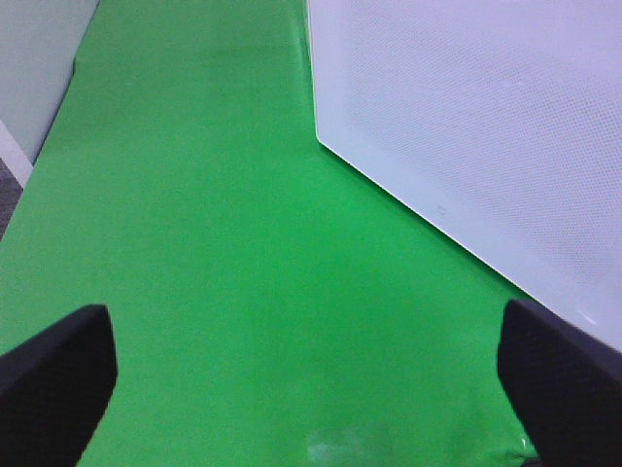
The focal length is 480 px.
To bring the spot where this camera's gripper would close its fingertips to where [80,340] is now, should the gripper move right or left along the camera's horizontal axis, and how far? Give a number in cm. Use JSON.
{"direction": "left", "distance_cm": 4.9}

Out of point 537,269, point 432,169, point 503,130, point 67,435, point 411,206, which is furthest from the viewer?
point 411,206

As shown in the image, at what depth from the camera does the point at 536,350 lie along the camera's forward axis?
0.105 meters

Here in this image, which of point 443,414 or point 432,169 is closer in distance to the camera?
point 443,414

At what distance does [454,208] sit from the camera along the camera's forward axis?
0.427m

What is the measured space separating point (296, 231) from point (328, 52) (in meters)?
0.176

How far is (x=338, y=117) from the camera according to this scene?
502 mm

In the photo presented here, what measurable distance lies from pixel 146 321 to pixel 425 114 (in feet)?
0.983

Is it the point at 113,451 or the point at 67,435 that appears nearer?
the point at 67,435

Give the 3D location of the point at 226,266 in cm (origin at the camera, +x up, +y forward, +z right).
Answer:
(-5.2, 46.2, -7.9)

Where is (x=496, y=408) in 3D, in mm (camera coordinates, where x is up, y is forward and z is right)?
(-142, 353, 136)

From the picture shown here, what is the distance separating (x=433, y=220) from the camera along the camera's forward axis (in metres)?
0.462

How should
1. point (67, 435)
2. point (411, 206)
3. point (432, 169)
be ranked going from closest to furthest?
point (67, 435), point (432, 169), point (411, 206)

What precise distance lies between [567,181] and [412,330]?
0.545ft

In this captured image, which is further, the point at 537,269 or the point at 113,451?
the point at 537,269

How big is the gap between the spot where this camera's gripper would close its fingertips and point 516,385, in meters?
0.051

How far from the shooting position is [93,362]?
109 mm

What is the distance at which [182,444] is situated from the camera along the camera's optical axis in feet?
1.162

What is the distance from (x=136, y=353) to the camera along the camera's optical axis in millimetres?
407

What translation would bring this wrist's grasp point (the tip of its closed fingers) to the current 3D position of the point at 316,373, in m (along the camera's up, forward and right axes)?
(-0.096, 0.261, 0.006)

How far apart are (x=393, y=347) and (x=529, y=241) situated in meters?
0.136

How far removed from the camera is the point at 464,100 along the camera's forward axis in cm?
35.5

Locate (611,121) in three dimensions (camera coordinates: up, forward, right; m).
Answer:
(0.052, 0.275, 0.172)

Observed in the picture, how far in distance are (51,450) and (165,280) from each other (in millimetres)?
373

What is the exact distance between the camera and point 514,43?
29.9 cm

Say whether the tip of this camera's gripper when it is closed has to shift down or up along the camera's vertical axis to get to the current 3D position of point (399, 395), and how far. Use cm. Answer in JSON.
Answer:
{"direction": "down", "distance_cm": 10.6}

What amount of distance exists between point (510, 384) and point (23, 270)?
0.487m
